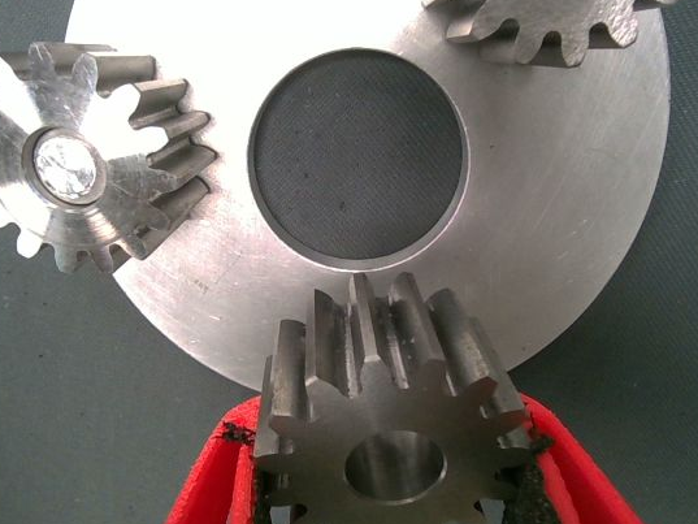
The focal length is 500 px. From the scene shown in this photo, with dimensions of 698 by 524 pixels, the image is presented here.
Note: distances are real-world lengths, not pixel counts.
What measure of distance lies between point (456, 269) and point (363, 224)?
0.03 meters

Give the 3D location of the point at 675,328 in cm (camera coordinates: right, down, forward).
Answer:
(9.2, 1.9, 14.0)

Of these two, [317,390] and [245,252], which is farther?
[245,252]

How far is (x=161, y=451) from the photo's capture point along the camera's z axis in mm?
160

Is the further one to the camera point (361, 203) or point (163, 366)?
point (163, 366)

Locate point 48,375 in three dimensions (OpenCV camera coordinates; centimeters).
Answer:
(-9.2, 3.5, 15.0)

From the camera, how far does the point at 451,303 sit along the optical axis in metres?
0.09

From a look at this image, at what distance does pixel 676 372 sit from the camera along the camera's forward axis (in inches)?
5.75

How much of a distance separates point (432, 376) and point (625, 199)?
8.1cm

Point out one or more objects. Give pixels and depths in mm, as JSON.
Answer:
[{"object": "smaller gear", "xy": [393, 453], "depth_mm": 83}]

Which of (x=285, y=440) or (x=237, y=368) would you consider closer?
(x=285, y=440)

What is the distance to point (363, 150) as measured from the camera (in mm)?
122

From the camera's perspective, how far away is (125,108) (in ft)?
0.28

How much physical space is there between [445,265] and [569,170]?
0.04 metres

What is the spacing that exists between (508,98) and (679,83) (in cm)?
4.1

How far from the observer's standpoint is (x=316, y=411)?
70 mm

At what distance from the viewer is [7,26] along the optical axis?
0.372ft

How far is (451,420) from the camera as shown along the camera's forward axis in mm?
72
